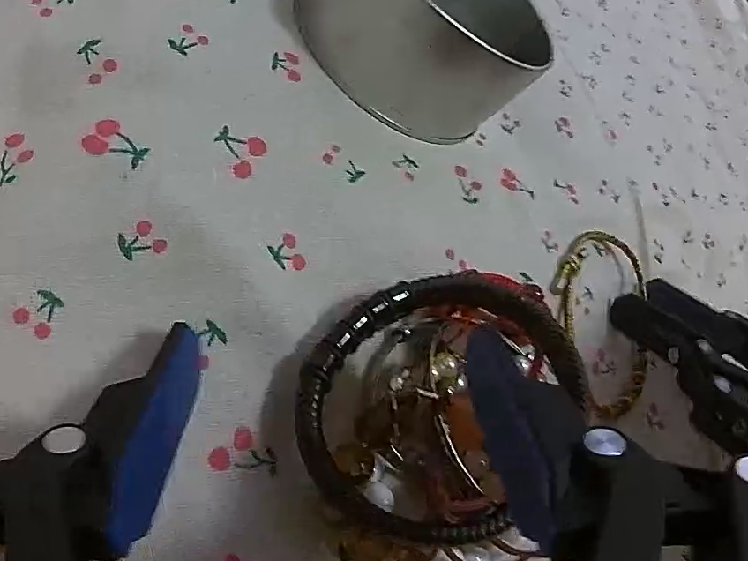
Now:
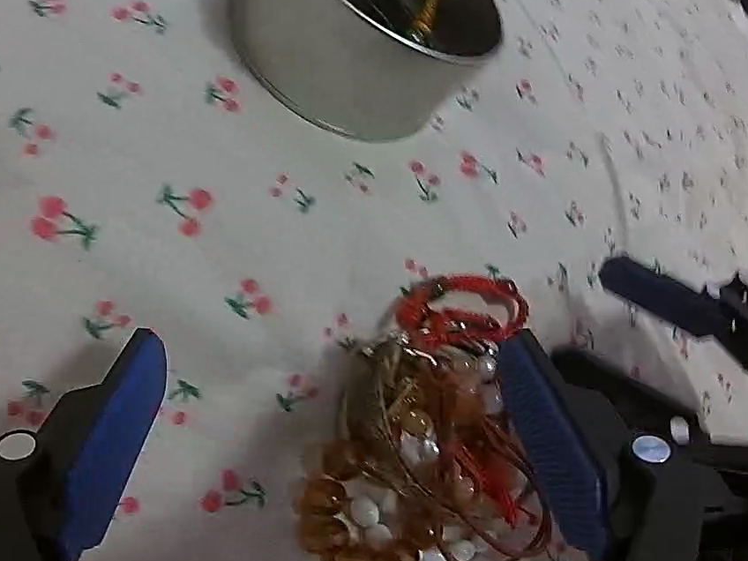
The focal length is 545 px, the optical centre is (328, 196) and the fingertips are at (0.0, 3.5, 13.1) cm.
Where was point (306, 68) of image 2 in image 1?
[366, 58]
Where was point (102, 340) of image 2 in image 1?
[136, 262]
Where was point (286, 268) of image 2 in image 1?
[329, 230]
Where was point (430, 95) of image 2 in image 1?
[477, 110]
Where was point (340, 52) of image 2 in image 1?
[403, 41]
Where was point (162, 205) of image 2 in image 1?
[218, 143]
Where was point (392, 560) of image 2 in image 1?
[409, 549]
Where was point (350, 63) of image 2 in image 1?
[411, 55]
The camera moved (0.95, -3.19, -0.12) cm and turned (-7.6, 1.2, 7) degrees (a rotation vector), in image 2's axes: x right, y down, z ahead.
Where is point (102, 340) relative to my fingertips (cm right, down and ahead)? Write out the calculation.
In image 1: (136, 262)
Lens distortion: large, but it mostly cancels out here
With the camera's turn undone = (136, 262) rotated by (7.6, -1.2, -7) degrees = (130, 213)
Disparity in y = 213 - 340 = -127 px
Pixels from centre = 213 - 196 = 17 px
Depth = (focal length * move down - pixels from centre * move ahead) / disparity = (545 * (-3.19) - 17 * (-0.12)) / (-127) = (-1738.55 - (-2.04)) / (-127) = -1736.51 / (-127) = 13.7 cm
Right of the camera: about -6.2 cm
Down from the camera: about 4.0 cm
From the fingertips = (right, down, depth) - fingertips = (-6.2, 4.0, 13.7) - (0.0, 3.5, 13.1) = (-6.2, 0.5, 0.6) cm
Is that point where the fingertips would close? no
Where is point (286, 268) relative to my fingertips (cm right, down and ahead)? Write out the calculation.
In image 1: (329, 230)
Lens distortion: small
With the camera's turn undone = (329, 230) rotated by (7.6, -1.2, -7) degrees = (317, 158)
Disparity in y = 158 - 268 = -110 px
Pixels from centre = 158 - 196 = -38 px
Depth = (focal length * move down - pixels from centre * move ahead) / disparity = (545 * (-3.19) - (-38) * (-0.12)) / (-110) = (-1738.55 - 4.56) / (-110) = -1743.11 / (-110) = 15.8 cm
Right of the camera = (x - centre x) * depth / focal length = (286 - 328) * 15.8 / 545 = -1.2 cm
Down from the camera = (y - centre y) * depth / focal length = (268 - 196) * 15.8 / 545 = 2.1 cm
From the fingertips = (right, down, depth) - fingertips = (-1.2, 2.1, 15.8) - (0.0, 3.5, 13.1) = (-1.2, -1.4, 2.7) cm
Is that point where the fingertips would close? no
